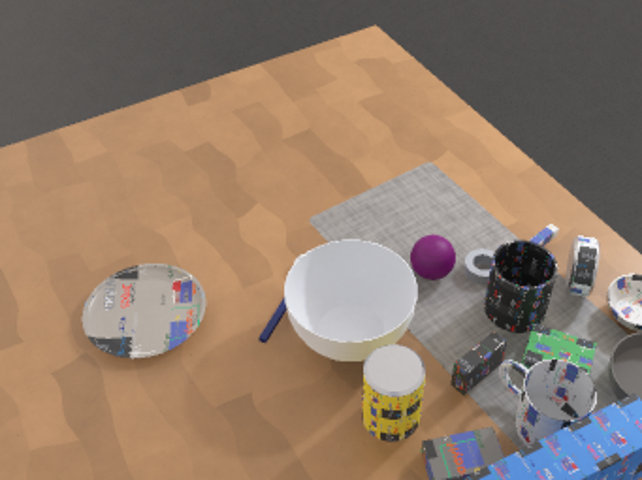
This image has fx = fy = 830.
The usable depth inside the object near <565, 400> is 8 cm.
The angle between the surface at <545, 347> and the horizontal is 0 deg.
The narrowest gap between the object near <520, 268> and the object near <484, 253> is 1 cm.
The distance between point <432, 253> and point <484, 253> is 10 cm.
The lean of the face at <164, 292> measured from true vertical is 90 deg.
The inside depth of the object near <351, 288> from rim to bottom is 9 cm.
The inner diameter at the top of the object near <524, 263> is 8 cm.
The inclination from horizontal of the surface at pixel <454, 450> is 0 deg.
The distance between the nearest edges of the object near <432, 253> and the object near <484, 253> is 2 cm.
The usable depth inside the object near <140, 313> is 1 cm.
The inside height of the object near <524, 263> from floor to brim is 9 cm.
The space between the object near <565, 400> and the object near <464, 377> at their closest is 2 cm.
